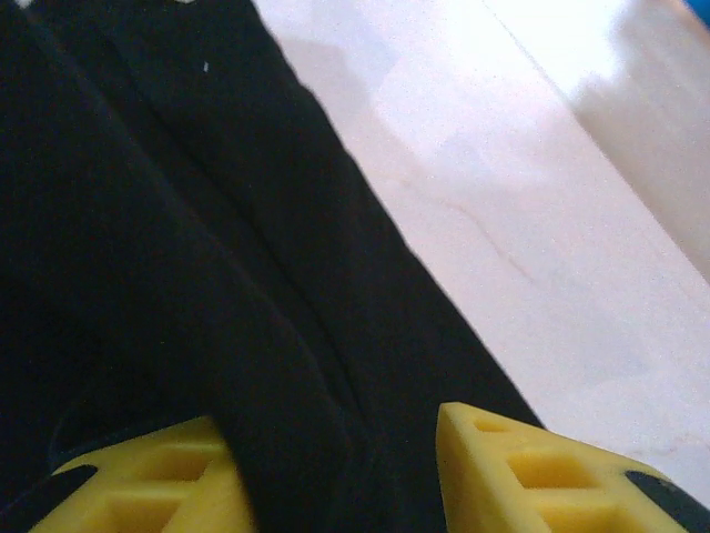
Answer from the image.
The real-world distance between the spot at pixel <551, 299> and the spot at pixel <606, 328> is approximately 5.9 cm.
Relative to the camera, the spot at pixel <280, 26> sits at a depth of 27.2 cm.
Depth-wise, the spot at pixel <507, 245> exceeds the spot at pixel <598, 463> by 23.1 cm.
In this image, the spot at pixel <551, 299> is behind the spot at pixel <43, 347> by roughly 17.4 cm.
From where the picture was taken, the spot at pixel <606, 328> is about 31.8 cm away.
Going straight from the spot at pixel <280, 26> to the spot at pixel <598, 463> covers 28.7 cm.
